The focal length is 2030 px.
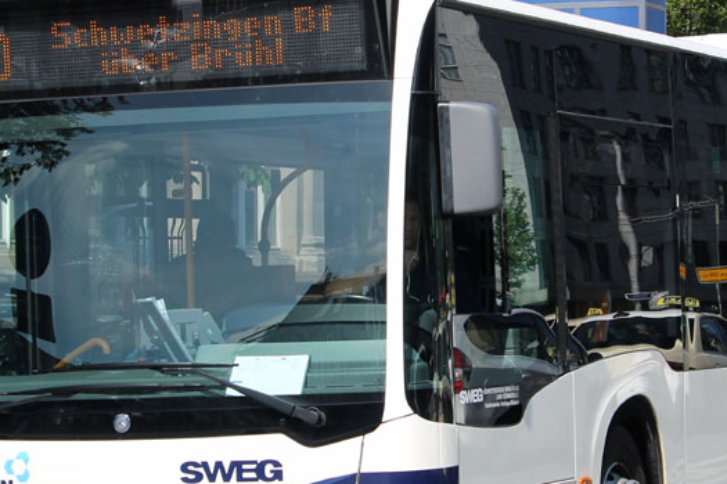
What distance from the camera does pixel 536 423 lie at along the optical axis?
885 cm

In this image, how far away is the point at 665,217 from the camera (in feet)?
33.9

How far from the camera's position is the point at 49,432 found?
8.38 m

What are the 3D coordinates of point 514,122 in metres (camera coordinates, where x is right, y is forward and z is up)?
(0.66, 8.93, 0.53)

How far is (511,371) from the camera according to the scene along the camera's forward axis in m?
8.64

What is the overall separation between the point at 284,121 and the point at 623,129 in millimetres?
2300

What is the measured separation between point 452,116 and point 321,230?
0.70 meters

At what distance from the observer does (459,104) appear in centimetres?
802

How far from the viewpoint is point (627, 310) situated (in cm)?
983

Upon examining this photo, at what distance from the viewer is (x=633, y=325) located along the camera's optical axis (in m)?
9.91

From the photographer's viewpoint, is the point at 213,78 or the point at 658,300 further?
the point at 658,300

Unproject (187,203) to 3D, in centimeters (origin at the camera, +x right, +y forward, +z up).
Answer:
(-71, 833, 16)

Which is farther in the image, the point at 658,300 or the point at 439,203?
the point at 658,300

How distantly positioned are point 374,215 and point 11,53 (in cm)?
182

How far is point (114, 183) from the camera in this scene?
8.44 metres

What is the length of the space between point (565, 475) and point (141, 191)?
232cm

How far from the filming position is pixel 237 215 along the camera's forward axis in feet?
27.0

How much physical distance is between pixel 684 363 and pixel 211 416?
10.8 ft

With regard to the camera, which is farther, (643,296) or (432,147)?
(643,296)

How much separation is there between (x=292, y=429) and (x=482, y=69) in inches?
70.7

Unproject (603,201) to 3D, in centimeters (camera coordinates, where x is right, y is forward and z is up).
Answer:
(114, 964, 19)
